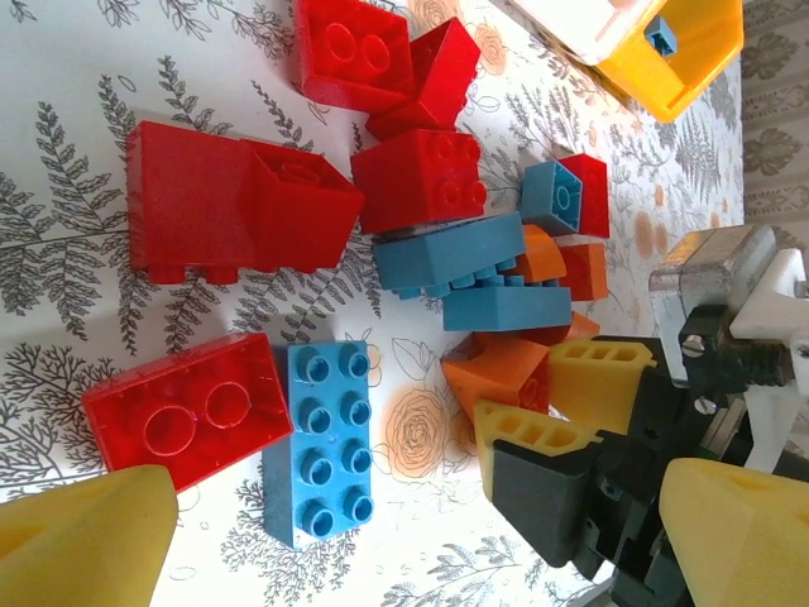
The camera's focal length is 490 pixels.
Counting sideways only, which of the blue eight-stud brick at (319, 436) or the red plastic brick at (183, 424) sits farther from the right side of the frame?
the red plastic brick

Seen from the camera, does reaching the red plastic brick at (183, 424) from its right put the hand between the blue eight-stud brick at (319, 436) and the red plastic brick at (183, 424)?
yes

